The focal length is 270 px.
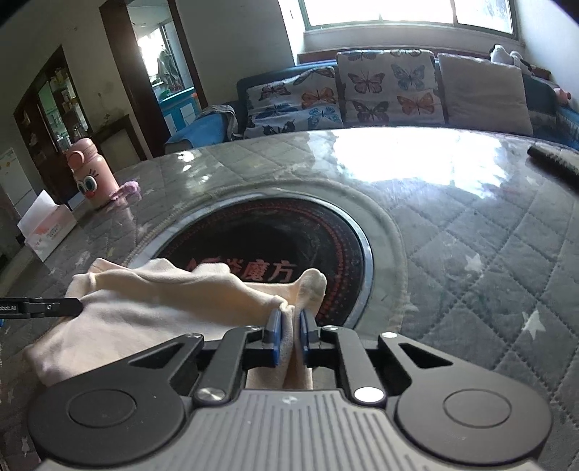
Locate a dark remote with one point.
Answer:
(553, 159)

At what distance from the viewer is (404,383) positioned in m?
0.062

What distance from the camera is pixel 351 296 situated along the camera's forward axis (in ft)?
0.631

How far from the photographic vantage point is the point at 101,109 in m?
2.076

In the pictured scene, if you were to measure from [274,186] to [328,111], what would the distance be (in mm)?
1328

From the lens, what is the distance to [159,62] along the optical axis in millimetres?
2874

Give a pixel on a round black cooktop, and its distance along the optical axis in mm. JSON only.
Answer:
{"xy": [274, 254], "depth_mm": 246}

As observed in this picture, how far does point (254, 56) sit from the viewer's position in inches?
61.32

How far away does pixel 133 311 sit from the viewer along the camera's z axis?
0.203m

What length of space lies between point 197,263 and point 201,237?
0.041m

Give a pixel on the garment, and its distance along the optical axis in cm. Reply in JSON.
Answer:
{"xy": [163, 301], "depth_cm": 20.8}

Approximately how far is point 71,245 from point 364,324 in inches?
19.83

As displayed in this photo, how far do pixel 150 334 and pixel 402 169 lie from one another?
32.2cm

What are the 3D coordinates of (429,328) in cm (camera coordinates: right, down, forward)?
(9.2, 5.1, 15.4)

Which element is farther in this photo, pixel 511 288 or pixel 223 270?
pixel 223 270

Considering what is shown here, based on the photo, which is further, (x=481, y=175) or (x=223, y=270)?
(x=481, y=175)

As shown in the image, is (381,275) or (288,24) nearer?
(381,275)

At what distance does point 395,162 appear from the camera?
12.68 inches

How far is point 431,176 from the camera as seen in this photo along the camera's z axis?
280 mm

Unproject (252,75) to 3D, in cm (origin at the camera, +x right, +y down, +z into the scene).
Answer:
(-26.7, -127.8, 165.6)
